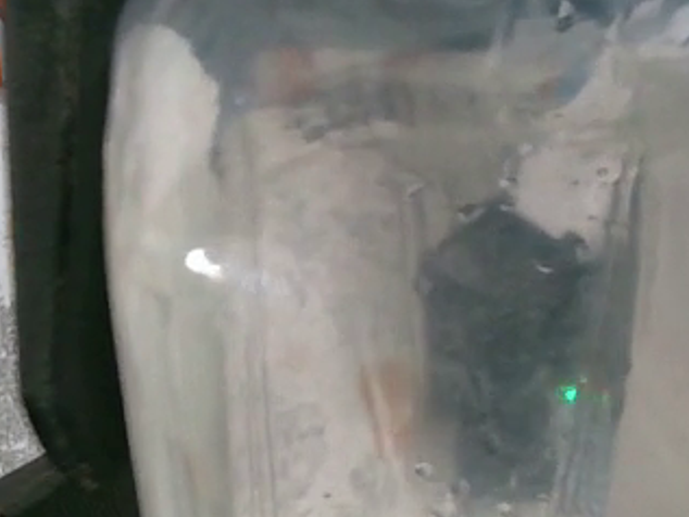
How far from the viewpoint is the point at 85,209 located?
6.6 centimetres

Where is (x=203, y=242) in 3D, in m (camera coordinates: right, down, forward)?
(-0.011, -0.001, 0.066)

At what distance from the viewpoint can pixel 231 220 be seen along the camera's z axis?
6.6 centimetres

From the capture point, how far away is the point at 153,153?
67 mm

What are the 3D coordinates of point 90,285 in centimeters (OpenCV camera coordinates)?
(-2.0, 0.2, 6.7)

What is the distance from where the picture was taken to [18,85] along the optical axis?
6.8cm

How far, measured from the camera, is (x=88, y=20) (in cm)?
6.7

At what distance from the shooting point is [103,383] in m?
0.070

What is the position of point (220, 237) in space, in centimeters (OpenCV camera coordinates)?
(-0.9, -0.1, 6.6)

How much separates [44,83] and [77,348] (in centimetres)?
2.1

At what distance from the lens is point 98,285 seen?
0.068m

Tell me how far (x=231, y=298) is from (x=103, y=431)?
0.054 feet

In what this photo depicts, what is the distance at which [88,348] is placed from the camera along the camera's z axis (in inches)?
2.70

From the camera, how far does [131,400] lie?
70 mm

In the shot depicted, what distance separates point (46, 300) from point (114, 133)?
0.55 inches

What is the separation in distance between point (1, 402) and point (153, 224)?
19.97 inches
